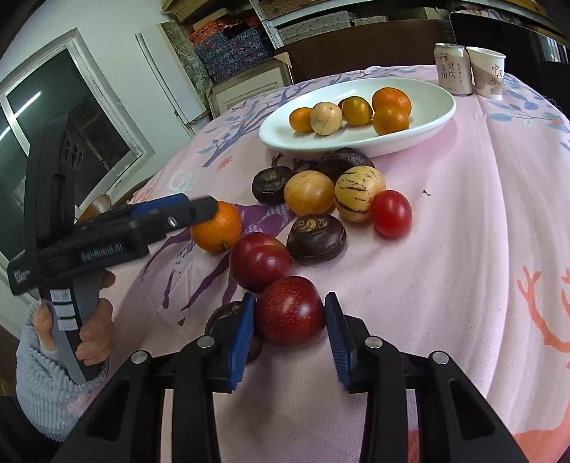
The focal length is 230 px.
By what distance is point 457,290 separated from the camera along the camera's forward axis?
99 mm

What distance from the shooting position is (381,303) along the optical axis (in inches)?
4.64

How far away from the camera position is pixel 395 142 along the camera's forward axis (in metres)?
0.164

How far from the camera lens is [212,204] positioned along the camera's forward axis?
16.0 cm

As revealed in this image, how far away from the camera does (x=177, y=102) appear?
122.3 centimetres

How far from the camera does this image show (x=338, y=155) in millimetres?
171

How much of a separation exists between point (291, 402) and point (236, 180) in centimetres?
25.1

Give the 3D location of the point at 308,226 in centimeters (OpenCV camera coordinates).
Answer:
(1.6, -0.3, 15.4)

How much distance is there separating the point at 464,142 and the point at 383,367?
0.781 ft

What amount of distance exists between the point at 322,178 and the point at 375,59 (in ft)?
3.559

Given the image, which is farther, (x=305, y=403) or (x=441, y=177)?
(x=441, y=177)

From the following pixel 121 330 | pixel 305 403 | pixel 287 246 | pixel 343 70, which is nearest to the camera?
pixel 305 403

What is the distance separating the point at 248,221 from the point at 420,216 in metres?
0.152

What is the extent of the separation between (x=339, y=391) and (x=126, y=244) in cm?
13.5

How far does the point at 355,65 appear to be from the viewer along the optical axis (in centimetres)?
87.8

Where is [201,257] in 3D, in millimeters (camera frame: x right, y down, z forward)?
(-82, 25, 213)

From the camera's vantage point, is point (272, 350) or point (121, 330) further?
point (121, 330)

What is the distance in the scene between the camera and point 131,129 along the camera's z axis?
1.071 meters

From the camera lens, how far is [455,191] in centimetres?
14.2

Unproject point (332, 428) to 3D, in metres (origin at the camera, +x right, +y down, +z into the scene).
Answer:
(0.023, 0.095, 0.079)

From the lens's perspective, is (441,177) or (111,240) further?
(441,177)

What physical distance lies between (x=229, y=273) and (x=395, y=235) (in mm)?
131

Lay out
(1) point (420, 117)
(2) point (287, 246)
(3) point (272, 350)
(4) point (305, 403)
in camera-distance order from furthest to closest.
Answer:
(1) point (420, 117)
(2) point (287, 246)
(3) point (272, 350)
(4) point (305, 403)
